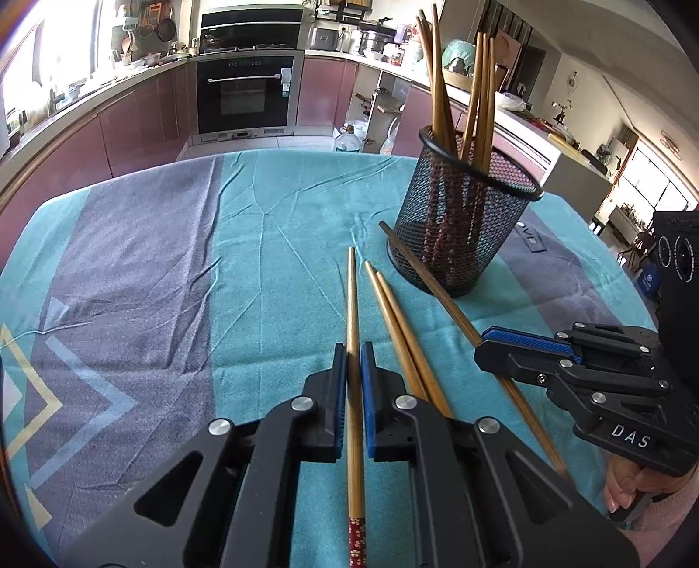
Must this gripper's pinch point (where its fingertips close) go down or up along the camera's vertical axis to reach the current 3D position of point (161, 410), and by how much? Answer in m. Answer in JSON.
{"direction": "down", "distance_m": 0.031}

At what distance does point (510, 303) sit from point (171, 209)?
302 mm

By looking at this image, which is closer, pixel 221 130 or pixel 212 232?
pixel 212 232

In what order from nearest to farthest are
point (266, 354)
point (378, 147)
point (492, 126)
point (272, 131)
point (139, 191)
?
point (266, 354)
point (492, 126)
point (139, 191)
point (378, 147)
point (272, 131)

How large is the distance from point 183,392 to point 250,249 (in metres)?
0.107

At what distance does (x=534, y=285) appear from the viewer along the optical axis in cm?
21.8

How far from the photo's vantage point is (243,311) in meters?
0.149

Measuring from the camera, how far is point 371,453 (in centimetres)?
6.6

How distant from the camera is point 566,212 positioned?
38.0 cm

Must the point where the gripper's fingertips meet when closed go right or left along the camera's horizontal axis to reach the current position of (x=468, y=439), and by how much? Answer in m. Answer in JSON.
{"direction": "right", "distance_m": 0.035}

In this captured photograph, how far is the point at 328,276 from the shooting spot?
0.178 m

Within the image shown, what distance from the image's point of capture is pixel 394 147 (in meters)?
1.269

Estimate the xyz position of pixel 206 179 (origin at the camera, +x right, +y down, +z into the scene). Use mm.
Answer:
(-139, -99, 218)

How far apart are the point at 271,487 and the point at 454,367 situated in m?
0.132

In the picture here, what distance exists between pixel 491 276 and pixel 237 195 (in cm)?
23.3

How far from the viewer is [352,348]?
0.409ft

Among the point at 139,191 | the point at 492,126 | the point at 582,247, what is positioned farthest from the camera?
the point at 582,247

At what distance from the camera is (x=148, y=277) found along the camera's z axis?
0.480 feet

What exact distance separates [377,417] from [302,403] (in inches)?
0.93

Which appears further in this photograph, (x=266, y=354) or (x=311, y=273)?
(x=311, y=273)

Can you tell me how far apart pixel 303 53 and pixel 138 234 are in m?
2.105

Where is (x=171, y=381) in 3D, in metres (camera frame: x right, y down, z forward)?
(-0.095, 0.052, 0.112)

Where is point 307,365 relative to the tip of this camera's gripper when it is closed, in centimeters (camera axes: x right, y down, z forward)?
(-2.3, 1.0, 0.6)

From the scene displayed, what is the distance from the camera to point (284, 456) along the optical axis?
5.6cm

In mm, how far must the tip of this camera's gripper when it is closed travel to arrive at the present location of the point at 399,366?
34

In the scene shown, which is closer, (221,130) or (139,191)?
(139,191)

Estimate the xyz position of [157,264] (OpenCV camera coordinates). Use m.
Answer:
(-0.138, -0.013, 0.155)
